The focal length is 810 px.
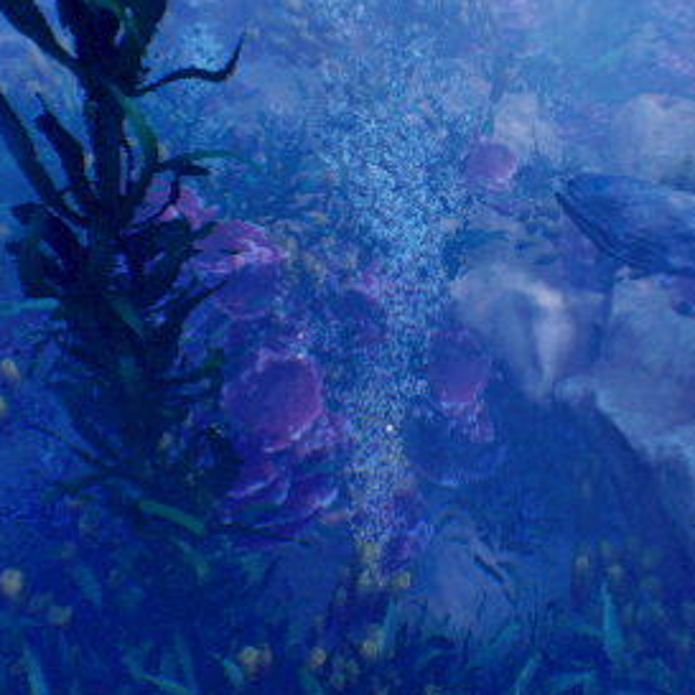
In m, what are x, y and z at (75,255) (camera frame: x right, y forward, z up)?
(-1.20, 3.87, 0.44)

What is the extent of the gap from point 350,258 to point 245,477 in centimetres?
228

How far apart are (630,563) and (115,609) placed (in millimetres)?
4044

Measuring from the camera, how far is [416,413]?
8.32m

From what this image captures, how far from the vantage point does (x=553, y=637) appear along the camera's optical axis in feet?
22.0

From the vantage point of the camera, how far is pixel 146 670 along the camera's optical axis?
19.3ft

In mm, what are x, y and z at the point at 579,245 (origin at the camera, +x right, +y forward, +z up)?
(2726, 9239, 1191)

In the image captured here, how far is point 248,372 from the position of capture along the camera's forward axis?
703cm

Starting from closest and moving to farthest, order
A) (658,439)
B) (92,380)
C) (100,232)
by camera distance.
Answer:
(100,232) → (92,380) → (658,439)

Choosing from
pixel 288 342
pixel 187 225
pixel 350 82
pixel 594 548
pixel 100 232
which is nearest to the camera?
pixel 100 232

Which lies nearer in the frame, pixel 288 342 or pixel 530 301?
pixel 288 342

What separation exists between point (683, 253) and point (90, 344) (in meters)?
4.85

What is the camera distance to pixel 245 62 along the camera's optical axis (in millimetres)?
10300

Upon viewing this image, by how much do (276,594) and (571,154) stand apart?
6.87 meters

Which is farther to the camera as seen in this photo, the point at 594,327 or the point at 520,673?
the point at 594,327

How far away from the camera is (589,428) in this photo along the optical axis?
7849 mm

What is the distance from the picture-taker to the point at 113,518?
21.5ft

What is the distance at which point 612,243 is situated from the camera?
6.68 m

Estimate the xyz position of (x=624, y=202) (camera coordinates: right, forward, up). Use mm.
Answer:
(2337, 6508, 1208)

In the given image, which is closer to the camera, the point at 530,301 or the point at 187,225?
the point at 187,225

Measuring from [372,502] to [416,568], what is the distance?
65cm

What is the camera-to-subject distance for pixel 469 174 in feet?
31.4

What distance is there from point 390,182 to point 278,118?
1.59m
